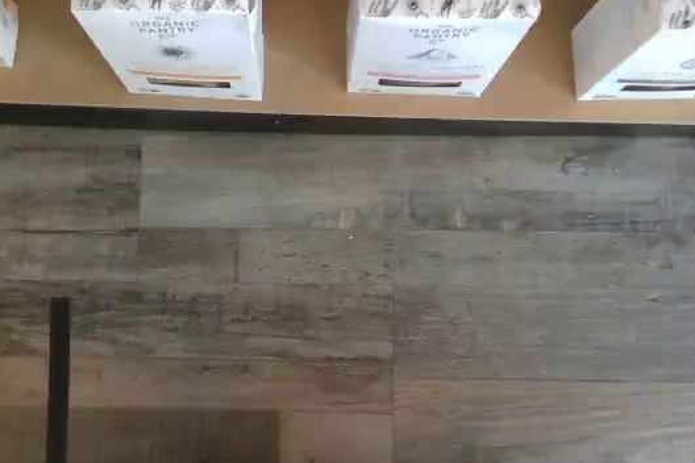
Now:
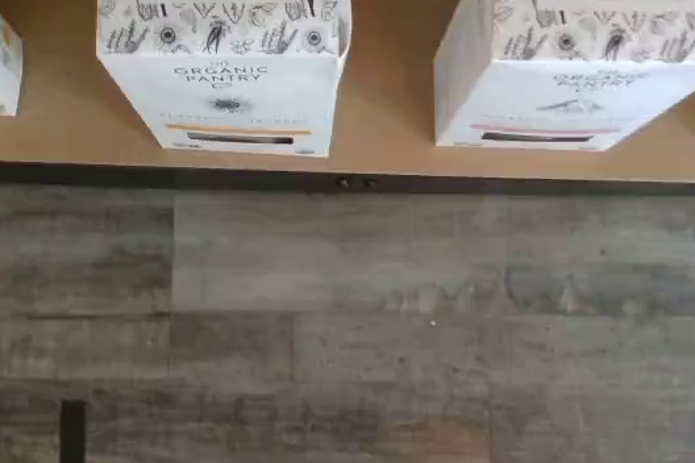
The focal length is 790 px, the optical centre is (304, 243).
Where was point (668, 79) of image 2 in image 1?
[494, 32]
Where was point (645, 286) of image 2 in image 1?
[520, 207]
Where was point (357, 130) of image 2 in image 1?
[285, 79]
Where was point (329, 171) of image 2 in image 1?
[262, 112]
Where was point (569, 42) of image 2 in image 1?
[415, 4]
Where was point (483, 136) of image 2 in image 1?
[379, 82]
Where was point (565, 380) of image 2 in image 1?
[453, 282]
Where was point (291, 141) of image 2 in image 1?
[229, 85]
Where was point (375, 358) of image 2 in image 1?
[303, 265]
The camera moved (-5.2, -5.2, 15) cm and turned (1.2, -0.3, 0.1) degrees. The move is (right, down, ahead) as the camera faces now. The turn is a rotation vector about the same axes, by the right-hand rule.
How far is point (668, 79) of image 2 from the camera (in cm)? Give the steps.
In image 1: (494, 32)
Lens distortion: small
Without the rotation = (494, 32) rotated by (-1.2, 0.3, -0.1) degrees = (497, 49)
Shift in x = 497 - 668 = -171 px
Pixels from centre = 497 - 304 = 193 px
Depth = (focal length × move right - pixels from centre × move ahead) / shift = (790 × (-5.2) - 193 × 15) / (-171) = (-4108 - 2895) / (-171) = -7003 / (-171) = 41.0 cm
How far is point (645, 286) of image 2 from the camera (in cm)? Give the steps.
In image 1: (520, 207)
Lens distortion: small
Without the rotation = (520, 207) rotated by (-1.2, 0.3, -0.1) degrees = (524, 223)
Shift in x = 524 - 645 = -121 px
Pixels from centre = 524 - 304 = 220 px
Depth = (focal length × move right - pixels from centre × move ahead) / shift = (790 × (-5.2) - 220 × 15) / (-121) = (-4108 - 3300) / (-121) = -7408 / (-121) = 61.2 cm
